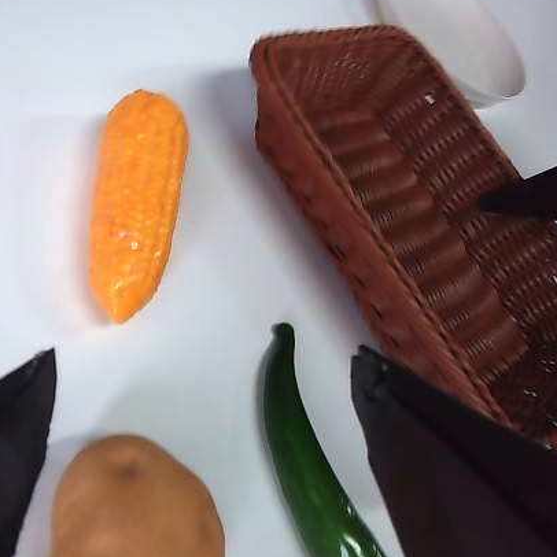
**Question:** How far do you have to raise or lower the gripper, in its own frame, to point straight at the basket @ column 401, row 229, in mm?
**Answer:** The gripper's vertical error to the basket @ column 401, row 229, expressed in its own frame, is 72 millimetres down.

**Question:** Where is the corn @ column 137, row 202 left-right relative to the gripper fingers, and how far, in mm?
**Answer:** 33 millimetres left to line up with the corn @ column 137, row 202.

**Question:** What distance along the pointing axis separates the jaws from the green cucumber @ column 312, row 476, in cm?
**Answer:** Something like 12.4 centimetres.

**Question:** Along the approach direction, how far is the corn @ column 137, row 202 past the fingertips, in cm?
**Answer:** 17.8 centimetres more.

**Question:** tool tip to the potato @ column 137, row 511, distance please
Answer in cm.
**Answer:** The fingertips are 10.2 centimetres from the potato @ column 137, row 511.

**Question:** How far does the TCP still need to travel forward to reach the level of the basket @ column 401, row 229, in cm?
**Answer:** Something like 29.7 centimetres.

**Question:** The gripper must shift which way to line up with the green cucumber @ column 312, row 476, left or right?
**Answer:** For the green cucumber @ column 312, row 476, it's right.

